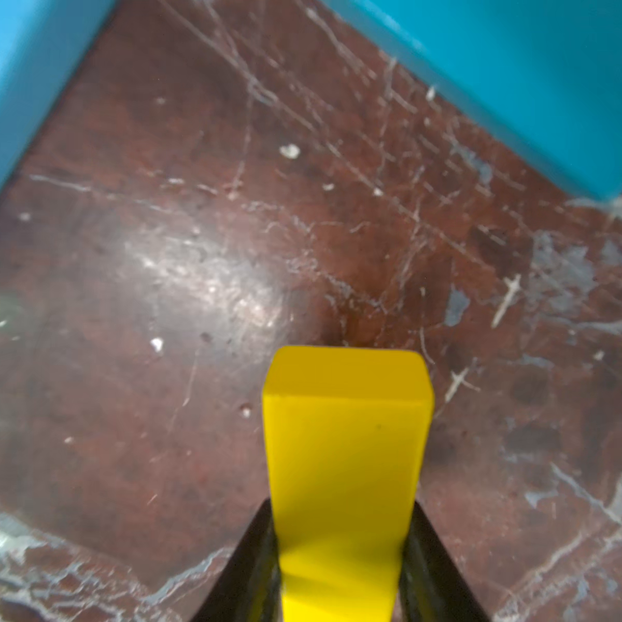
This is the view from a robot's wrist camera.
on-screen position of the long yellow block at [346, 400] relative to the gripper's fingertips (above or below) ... above
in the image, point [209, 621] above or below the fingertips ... below
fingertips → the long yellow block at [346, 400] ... 1.9 inches
